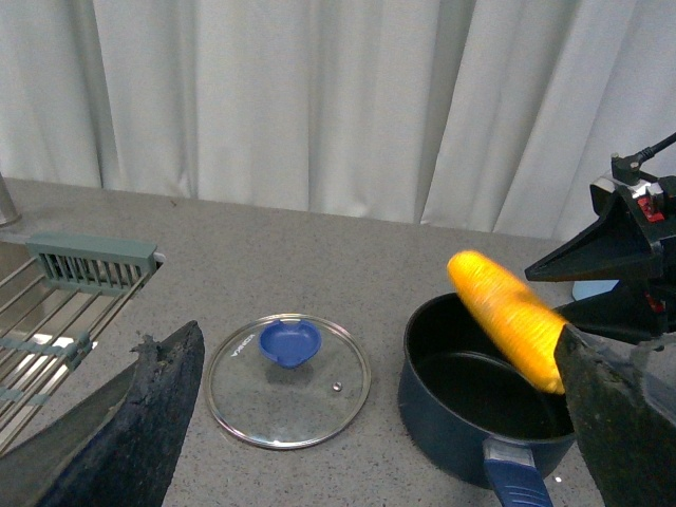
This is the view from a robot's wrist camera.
Q: fingertip offset to the pot at <475, 407> in gripper frame? Round it. right: 13 centimeters / down: 27 centimeters / forward: 21 centimeters
Distance, please: fingertips to the corn at <512, 316>. Round it. around 19 centimeters
